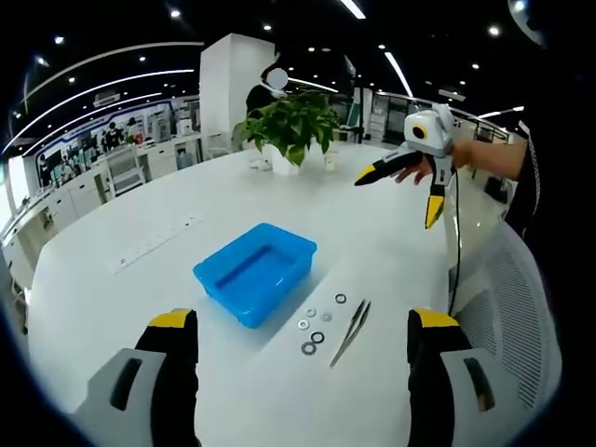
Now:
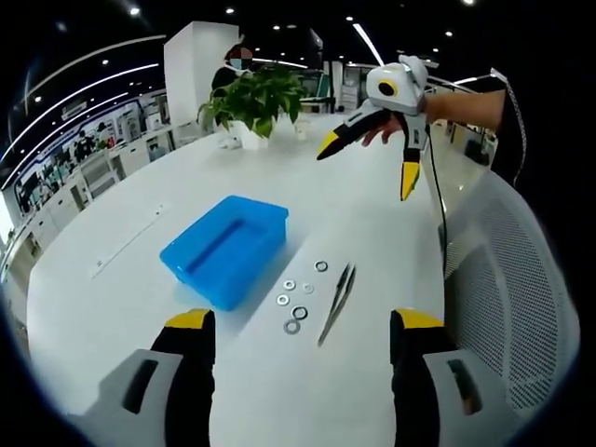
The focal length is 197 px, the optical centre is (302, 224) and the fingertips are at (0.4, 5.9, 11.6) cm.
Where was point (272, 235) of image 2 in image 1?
[299, 266]
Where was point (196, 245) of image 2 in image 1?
[227, 264]
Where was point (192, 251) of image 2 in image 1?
[223, 269]
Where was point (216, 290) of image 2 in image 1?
[243, 307]
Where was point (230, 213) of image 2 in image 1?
[261, 239]
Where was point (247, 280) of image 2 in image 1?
[272, 303]
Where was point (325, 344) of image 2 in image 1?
[337, 366]
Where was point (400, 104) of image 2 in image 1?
[430, 147]
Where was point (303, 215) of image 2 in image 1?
[328, 246]
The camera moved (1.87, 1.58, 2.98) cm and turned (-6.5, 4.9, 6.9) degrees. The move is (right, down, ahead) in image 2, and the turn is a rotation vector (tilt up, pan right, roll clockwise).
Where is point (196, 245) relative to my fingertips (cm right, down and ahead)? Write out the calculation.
Same point in image 1: (227, 264)
Lens distortion: too large to triangulate
Estimated depth ~ 27.2 cm
Right of the camera ~ -16.4 cm
Down from the camera ~ 3.2 cm
Offset = (right, down, depth) - fingertips = (-16.4, 3.2, 27.2) - (0.4, 5.9, 11.6) = (-16.8, -2.7, 15.6) cm
Between the fingers? no
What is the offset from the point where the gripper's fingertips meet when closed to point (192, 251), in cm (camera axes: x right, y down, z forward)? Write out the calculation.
Same point in image 1: (223, 269)
Lens distortion: too large to triangulate
Estimated depth ~ 26.6 cm
Right of the camera ~ -16.8 cm
Down from the camera ~ 4.2 cm
Offset = (right, down, depth) - fingertips = (-16.8, 4.2, 26.6) - (0.4, 5.9, 11.6) = (-17.2, -1.7, 15.0) cm
Between the fingers? no
